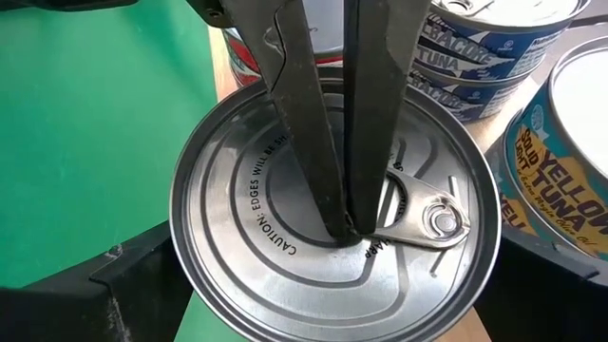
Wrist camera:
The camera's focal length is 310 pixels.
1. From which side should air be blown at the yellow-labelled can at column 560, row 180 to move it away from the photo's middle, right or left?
left
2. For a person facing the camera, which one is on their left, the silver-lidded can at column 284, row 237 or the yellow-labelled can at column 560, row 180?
the yellow-labelled can
